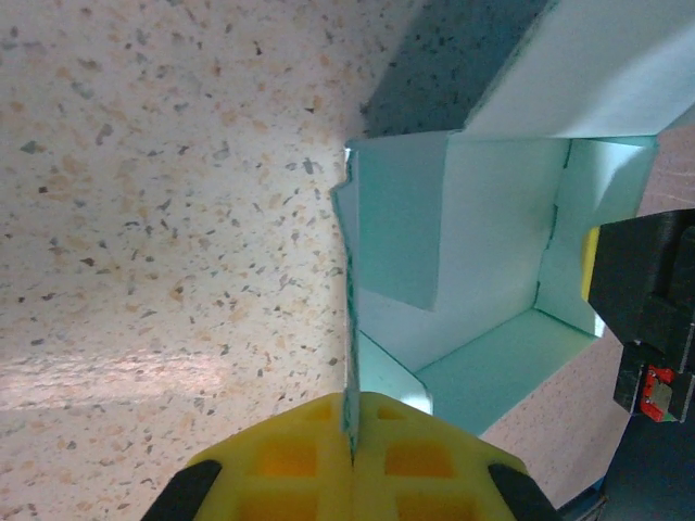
dist point <611, 280> to point <534, 189> (cm): 5.7
more remote of point <510, 297> and point <611, 280>: point <510, 297>
foreground pick, point <534, 189> vs point <363, 58>: point <363, 58>
point <601, 474> compared to point <53, 125>, nearer: point <53, 125>
